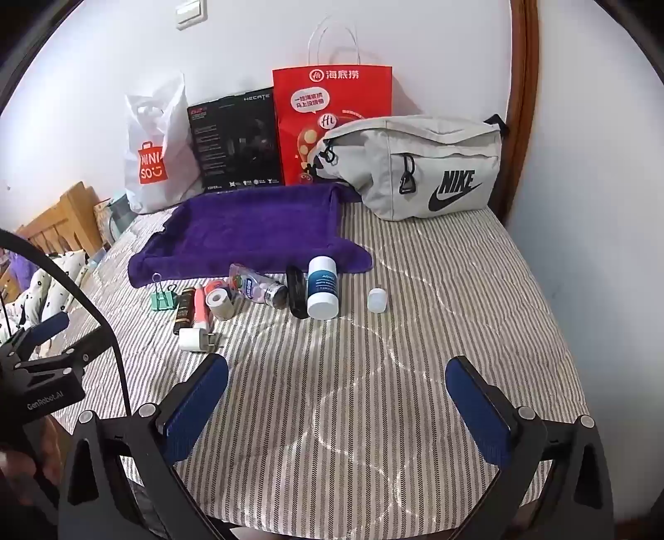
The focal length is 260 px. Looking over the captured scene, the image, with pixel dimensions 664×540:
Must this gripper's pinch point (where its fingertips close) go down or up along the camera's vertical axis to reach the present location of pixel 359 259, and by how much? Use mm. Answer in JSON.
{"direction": "up", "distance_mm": 68}

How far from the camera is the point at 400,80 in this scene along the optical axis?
1.420ft

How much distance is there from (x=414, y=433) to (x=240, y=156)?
59.5 centimetres

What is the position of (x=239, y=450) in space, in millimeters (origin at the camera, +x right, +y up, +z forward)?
(-94, -161, 193)

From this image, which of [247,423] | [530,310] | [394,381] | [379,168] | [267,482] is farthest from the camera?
[379,168]

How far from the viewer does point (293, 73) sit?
0.35 m

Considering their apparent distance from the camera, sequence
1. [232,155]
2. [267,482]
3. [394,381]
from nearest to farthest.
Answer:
[267,482]
[394,381]
[232,155]

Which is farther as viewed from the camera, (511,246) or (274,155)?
(274,155)

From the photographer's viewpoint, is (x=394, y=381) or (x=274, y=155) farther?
(x=274, y=155)

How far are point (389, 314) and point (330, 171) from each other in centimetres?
28.2

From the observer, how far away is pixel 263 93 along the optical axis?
395 mm

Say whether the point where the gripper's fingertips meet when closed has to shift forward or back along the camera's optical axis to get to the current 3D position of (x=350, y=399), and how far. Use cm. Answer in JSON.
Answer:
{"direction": "forward", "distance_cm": 10.3}

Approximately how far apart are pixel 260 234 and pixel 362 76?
1.171ft

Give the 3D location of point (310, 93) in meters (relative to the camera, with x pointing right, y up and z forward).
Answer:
(-0.050, 0.354, 0.382)

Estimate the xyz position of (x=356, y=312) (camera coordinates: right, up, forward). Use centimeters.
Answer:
(2.4, -3.7, 30.8)

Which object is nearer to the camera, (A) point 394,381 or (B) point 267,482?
(B) point 267,482

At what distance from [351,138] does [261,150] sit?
8.77 inches

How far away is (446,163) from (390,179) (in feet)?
0.37

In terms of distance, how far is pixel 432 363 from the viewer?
255mm

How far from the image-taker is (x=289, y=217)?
1.477 feet

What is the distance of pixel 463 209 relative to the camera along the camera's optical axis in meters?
0.46

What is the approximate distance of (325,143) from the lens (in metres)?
0.41

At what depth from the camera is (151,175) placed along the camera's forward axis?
0.44 meters

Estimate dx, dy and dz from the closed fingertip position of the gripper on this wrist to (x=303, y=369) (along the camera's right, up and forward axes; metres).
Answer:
(-0.037, -0.055, 0.127)

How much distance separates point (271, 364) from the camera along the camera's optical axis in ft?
0.85

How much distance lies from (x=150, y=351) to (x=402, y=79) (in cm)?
69.8

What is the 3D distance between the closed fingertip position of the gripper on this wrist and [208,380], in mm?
67
